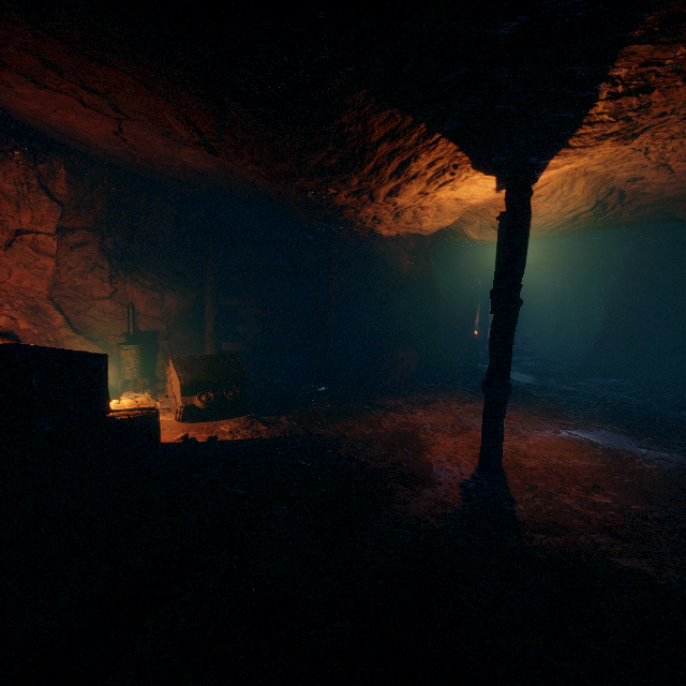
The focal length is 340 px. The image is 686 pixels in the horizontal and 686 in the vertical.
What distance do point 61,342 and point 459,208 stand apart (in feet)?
32.3

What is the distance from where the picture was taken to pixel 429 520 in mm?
4301

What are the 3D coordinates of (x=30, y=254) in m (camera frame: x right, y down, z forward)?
(-6.38, -1.81, 7.01)

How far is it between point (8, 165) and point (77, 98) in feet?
8.67

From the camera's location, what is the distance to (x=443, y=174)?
589 centimetres

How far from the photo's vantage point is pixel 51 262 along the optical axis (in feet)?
23.8

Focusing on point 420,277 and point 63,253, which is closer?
point 63,253

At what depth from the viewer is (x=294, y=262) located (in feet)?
32.1

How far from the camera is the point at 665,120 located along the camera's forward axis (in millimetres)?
4137

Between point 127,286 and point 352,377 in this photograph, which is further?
point 352,377

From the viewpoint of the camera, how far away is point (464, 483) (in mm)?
5207

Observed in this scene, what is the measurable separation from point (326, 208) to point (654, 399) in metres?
11.5

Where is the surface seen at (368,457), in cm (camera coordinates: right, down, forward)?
(43, 196, 588)

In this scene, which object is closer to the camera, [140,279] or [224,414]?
[224,414]

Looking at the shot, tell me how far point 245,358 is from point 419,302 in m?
6.95

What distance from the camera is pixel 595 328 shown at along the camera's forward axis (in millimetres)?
15430

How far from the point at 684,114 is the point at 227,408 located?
28.1 feet

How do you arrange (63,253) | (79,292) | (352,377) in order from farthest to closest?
(352,377), (79,292), (63,253)

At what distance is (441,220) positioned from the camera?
8344 mm

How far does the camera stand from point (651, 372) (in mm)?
12836

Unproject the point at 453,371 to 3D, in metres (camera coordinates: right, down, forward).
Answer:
(4.41, 1.13, 13.62)

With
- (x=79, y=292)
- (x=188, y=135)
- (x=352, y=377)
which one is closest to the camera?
(x=188, y=135)

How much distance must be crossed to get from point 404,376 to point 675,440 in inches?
247
